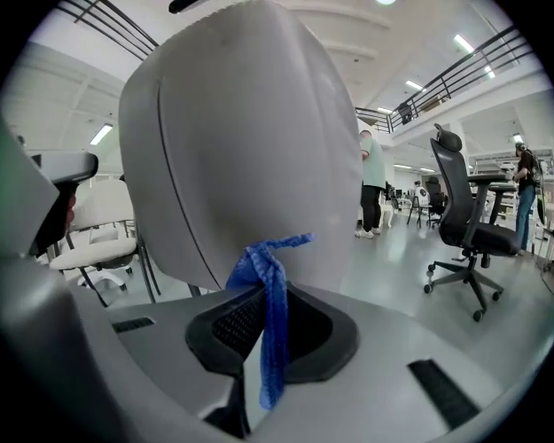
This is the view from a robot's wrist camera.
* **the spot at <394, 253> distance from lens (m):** 1.21
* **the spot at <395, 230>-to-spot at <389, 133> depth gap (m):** 1.34
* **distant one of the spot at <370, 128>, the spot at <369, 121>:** spot at <369, 121>
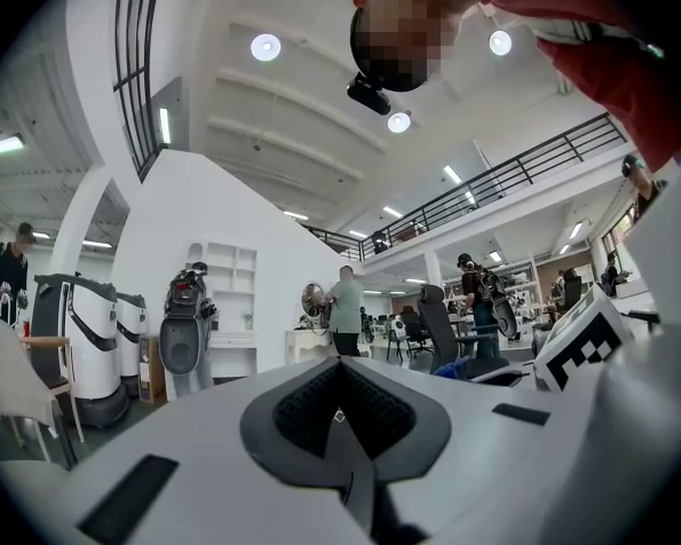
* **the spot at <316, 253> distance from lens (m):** 3.23
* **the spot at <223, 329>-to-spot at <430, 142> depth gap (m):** 2.21
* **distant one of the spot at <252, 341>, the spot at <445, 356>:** spot at <252, 341>
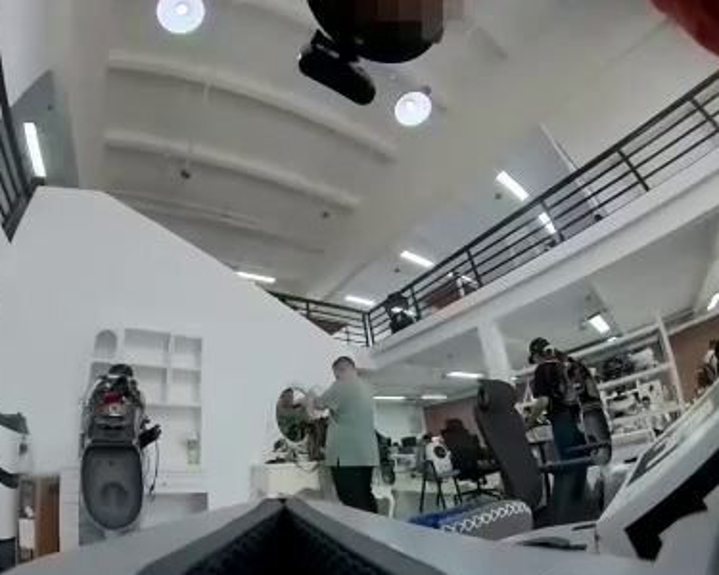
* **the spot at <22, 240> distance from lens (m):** 1.69
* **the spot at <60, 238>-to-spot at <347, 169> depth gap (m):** 4.18
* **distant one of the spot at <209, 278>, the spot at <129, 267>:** spot at <209, 278>
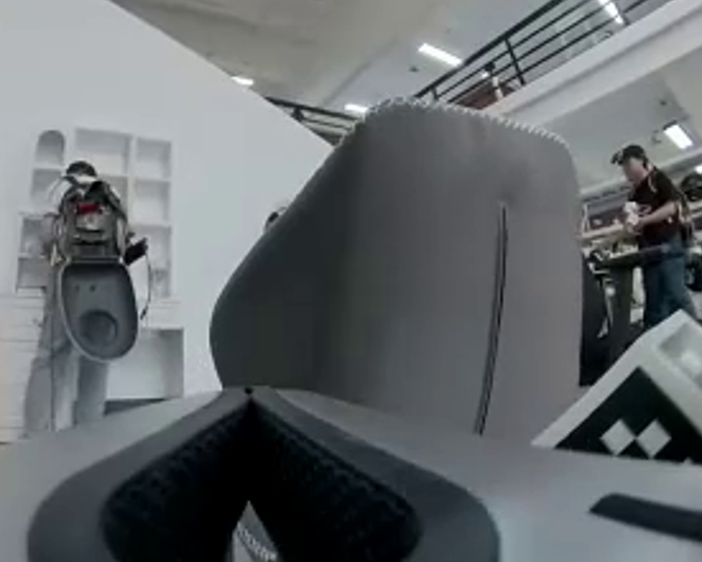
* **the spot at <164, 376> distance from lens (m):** 2.13
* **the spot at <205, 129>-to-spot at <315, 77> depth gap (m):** 4.79
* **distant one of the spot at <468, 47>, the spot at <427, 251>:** spot at <468, 47>
